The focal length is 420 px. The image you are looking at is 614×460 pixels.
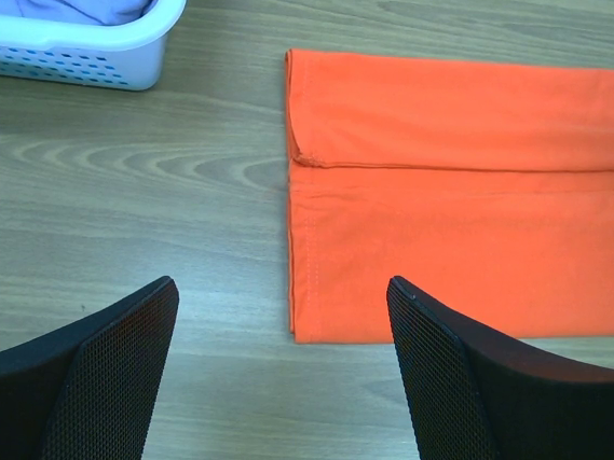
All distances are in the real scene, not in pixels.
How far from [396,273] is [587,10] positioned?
32.4 cm

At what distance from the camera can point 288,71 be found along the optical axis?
332 millimetres

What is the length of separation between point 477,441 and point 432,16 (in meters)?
0.383

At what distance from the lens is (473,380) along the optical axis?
0.080 meters

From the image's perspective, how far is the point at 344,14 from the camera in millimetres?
364

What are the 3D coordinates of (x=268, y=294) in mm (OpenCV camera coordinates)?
(-27, 45, 294)

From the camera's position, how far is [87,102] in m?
0.313

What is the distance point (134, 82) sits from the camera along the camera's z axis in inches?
11.73

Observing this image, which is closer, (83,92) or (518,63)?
(83,92)

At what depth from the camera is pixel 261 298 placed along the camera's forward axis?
292mm

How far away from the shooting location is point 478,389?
0.078 metres

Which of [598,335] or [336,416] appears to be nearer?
[336,416]

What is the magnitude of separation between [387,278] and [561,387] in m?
0.254

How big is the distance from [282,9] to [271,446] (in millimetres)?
339

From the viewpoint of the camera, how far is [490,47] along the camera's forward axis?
0.374 m

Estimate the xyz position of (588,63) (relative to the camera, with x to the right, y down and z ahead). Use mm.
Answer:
(254, -151, 385)

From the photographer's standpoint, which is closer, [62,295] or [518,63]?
[62,295]

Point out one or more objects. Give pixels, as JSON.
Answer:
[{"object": "basket", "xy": [79, 57]}]
